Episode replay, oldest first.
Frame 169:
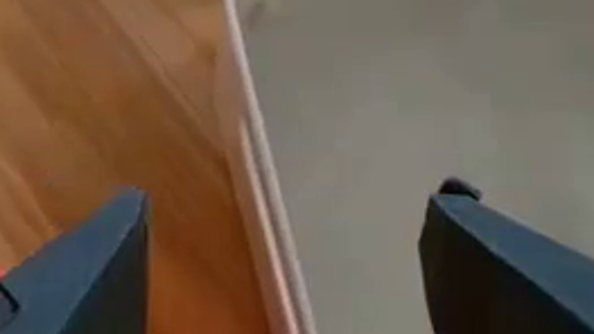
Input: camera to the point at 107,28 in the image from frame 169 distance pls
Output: 205 millimetres
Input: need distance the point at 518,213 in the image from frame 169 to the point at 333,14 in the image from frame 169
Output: 82 millimetres
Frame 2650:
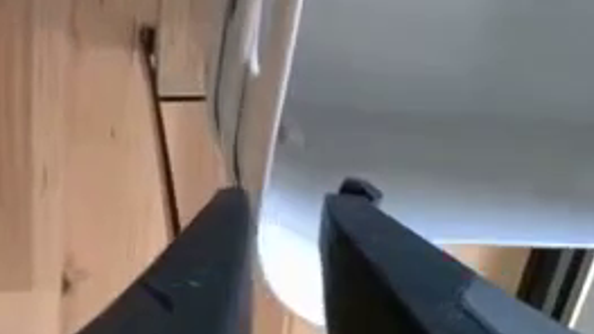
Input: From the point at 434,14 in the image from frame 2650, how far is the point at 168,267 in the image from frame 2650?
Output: 234 millimetres
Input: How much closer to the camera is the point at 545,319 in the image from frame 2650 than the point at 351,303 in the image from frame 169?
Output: 144 millimetres
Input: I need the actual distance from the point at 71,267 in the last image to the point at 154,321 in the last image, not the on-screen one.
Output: 271 millimetres
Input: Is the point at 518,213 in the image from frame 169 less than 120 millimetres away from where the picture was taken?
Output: No
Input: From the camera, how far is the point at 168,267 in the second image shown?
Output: 78 millimetres
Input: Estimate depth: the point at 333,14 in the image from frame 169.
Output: 224 millimetres
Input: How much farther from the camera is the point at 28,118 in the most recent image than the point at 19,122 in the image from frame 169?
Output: 84 millimetres
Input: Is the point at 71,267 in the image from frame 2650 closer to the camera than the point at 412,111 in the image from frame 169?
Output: No
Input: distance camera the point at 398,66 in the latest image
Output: 297 millimetres
